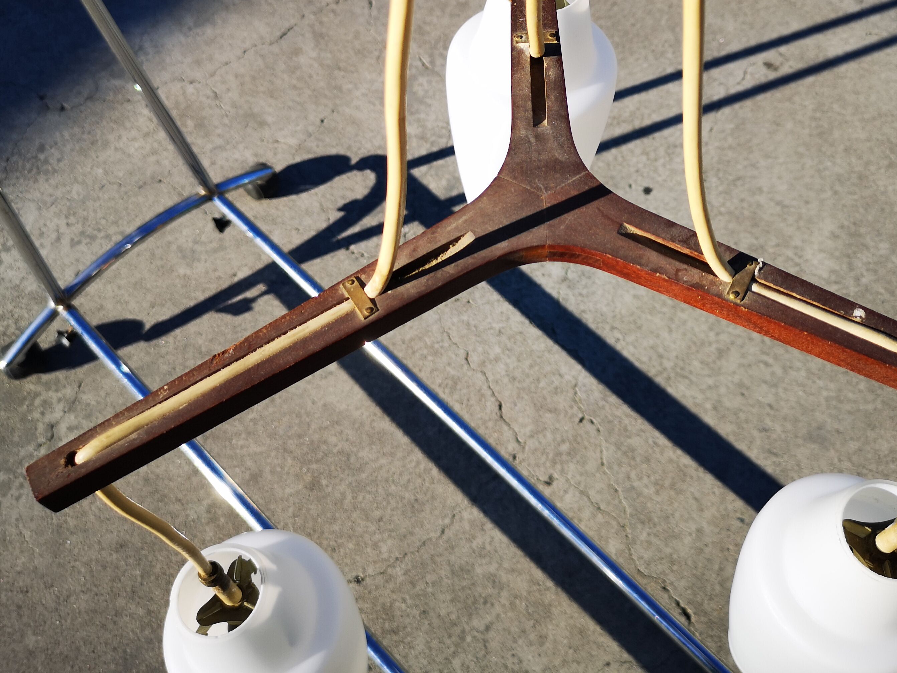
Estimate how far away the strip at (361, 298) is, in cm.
42.9
